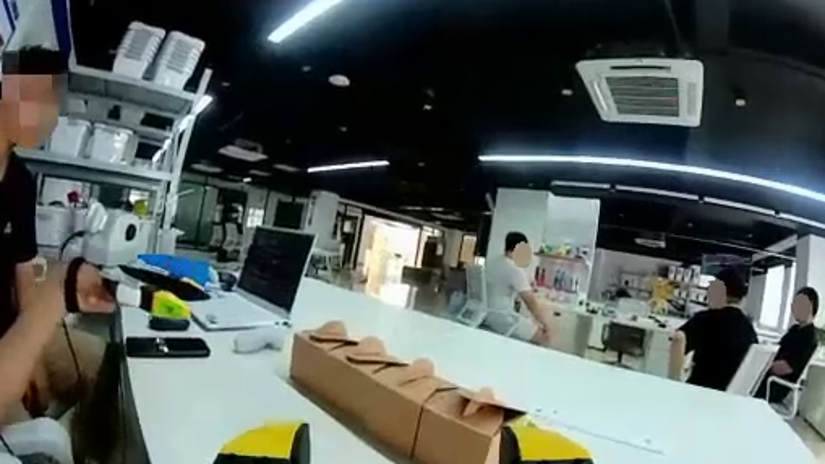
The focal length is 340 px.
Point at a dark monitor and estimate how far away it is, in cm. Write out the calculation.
Location: (277, 252)
Edges: (264, 301), (285, 231)
Apparent size = √((285 − 264)² + (301 − 231)²) = 73 px
Actual size ≈ 21.9 cm
Depth = focal length × actual size ÷ apparent size = 340 × 21.9 ÷ 73 = 102.0 cm
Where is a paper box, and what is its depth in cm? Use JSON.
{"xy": [457, 437], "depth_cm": 33.9}
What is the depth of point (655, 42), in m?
1.407
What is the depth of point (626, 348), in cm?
295.9
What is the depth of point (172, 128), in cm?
251.6
